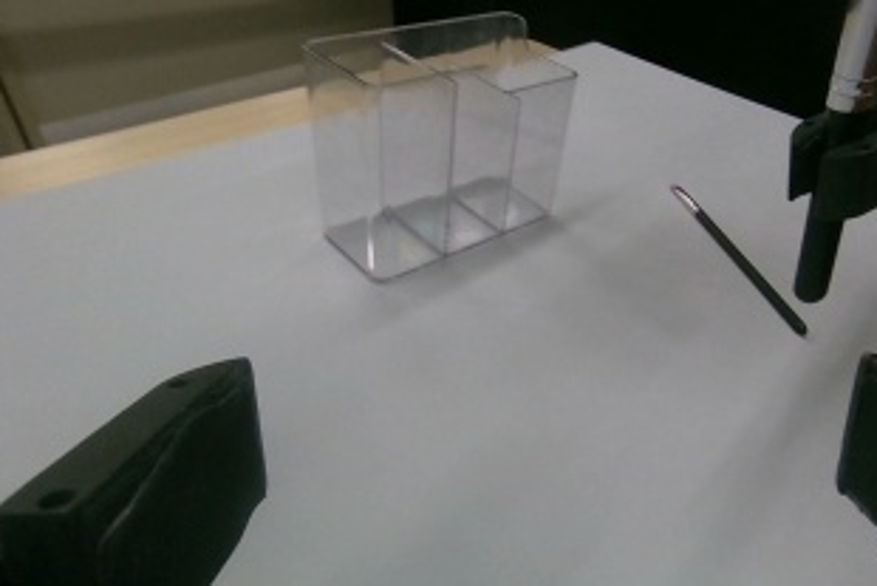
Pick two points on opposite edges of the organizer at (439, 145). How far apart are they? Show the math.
Real size ≈ 13.4 cm
Edges: (316, 164), (568, 127)
Size in the image = sqrt((568 - 316)^2 + (164 - 127)^2) = 255 px
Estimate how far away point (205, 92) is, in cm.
146.0
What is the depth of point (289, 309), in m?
0.290
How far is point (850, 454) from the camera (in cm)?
8.9
